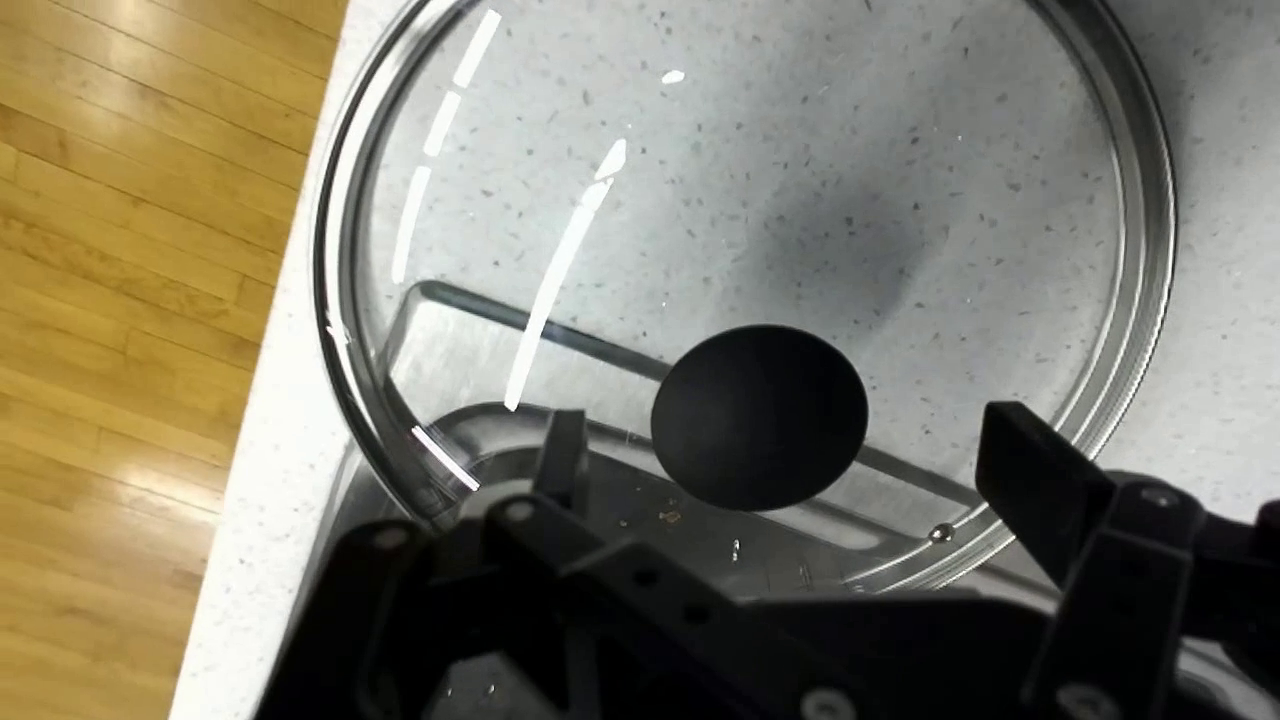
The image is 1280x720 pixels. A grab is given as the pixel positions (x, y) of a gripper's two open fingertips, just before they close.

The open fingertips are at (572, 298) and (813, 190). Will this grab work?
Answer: No

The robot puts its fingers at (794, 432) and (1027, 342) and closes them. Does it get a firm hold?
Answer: No

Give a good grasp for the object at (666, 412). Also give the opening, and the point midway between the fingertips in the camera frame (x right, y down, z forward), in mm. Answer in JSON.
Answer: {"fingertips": [[618, 401], [880, 340]], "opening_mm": 81, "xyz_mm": [30, 6, 220]}

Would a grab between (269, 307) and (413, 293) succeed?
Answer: Yes

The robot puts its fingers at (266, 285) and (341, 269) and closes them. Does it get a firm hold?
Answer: No

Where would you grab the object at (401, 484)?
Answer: [[319, 373], [391, 365]]

